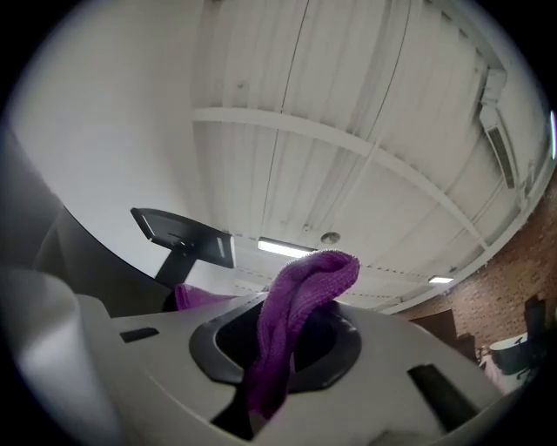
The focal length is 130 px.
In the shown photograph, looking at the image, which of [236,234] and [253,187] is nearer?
[253,187]

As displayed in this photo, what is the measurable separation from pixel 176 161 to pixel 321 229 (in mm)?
1853

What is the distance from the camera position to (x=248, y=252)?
2548 millimetres

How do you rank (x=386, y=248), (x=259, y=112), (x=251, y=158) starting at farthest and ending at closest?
(x=386, y=248)
(x=251, y=158)
(x=259, y=112)

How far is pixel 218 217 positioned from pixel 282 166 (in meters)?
1.328

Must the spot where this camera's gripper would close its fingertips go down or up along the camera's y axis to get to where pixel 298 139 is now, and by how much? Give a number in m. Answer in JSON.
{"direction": "up", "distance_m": 0.828}

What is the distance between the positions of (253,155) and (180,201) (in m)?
0.869

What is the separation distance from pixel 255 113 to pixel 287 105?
280 millimetres

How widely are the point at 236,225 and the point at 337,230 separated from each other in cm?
154.9

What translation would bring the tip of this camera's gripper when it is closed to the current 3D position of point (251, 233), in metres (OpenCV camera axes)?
(-0.448, 0.102, 2.079)

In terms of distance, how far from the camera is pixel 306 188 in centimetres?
142.5

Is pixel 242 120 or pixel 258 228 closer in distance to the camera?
pixel 242 120

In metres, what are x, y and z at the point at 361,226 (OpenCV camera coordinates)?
(1.133, 0.019, 1.638)

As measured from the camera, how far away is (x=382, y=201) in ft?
4.334

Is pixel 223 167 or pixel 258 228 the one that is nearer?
pixel 223 167

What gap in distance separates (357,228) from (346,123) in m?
1.321

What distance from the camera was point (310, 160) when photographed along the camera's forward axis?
47.23 inches

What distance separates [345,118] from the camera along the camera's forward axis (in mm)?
869

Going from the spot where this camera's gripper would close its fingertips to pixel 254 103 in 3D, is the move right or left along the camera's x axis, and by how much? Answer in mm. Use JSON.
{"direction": "left", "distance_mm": 202}

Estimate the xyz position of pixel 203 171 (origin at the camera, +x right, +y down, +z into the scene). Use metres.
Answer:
(-0.861, -0.609, 1.320)

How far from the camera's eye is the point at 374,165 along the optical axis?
1.070m

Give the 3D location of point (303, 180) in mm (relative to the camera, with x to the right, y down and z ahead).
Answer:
(262, -473, 1366)

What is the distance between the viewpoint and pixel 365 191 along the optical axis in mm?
1287

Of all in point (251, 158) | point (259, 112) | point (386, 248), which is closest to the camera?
point (259, 112)

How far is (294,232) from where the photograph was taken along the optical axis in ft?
6.477

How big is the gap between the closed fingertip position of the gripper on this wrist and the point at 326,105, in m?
1.316

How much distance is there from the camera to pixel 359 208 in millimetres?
1463
